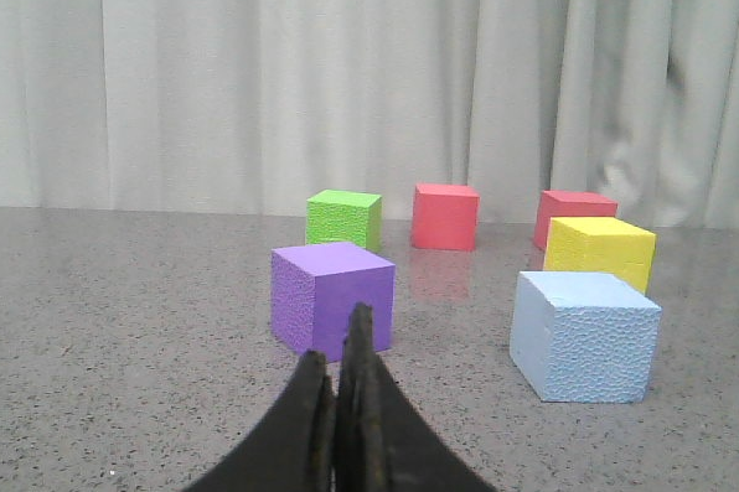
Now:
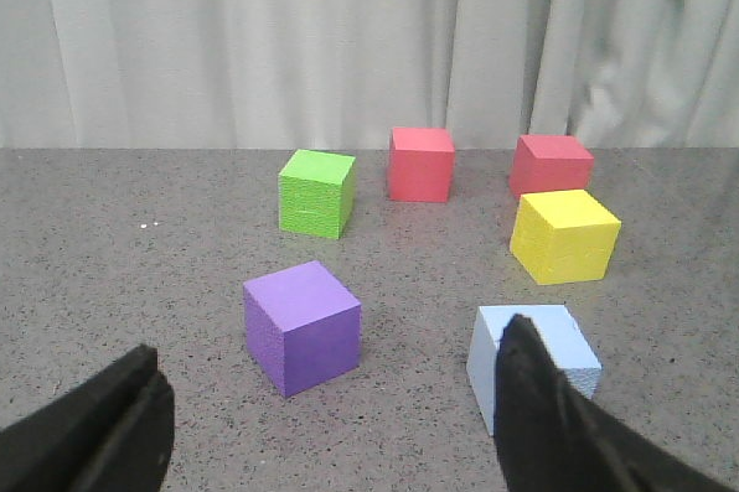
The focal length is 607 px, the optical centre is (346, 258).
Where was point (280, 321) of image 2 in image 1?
[311, 269]
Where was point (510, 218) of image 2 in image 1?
[539, 261]
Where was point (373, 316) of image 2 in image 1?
[404, 316]
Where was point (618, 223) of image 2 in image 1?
[653, 235]
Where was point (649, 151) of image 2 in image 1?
[670, 230]
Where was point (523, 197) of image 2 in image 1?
[553, 220]
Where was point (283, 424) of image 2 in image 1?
hidden
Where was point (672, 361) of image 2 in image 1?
[734, 356]
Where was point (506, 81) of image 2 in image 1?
[523, 154]
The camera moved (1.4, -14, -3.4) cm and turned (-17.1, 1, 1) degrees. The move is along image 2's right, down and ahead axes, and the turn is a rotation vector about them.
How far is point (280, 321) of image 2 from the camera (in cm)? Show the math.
Match in image 1: (311, 269)
Lens distortion: small
Without the rotation = (311, 269) rotated by (17.1, -1, -1) degrees = (297, 84)
Parallax in y = 84 − 321 = -237 px
Pixels from centre = 84 − 258 = -174 px
Depth = (focal length × move down − pixels from centre × move ahead) ÷ parallax = (607 × (-14) − (-174) × (-3.4)) ÷ (-237) = (-8498 − 591.6) ÷ (-237) = -9089.6 ÷ (-237) = 38.4 cm
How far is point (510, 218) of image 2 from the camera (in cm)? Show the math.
Match in image 1: (539, 261)
Lens distortion: small
Without the rotation = (539, 261) rotated by (17.1, -1, -1) degrees = (534, 72)
Parallax in y = 72 − 218 = -146 px
Pixels from centre = 72 − 258 = -186 px
Depth = (focal length × move down − pixels from centre × move ahead) ÷ parallax = (607 × (-14) − (-186) × (-3.4)) ÷ (-146) = (-8498 − 632.4) ÷ (-146) = -9130.4 ÷ (-146) = 62.5 cm
